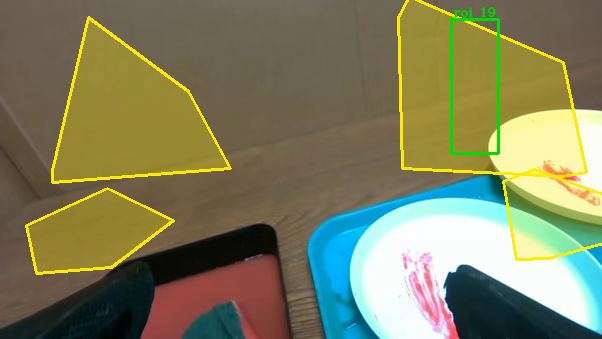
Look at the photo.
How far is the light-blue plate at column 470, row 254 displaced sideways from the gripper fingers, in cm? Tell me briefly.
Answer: 15.8cm right to line up with the light-blue plate at column 470, row 254.
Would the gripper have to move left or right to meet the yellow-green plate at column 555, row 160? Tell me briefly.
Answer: Right, judging by the image.
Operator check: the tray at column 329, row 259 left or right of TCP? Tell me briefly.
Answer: Right, judging by the image.
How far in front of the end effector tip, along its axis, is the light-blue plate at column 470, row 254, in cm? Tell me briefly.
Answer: The light-blue plate at column 470, row 254 is 14.9cm ahead.
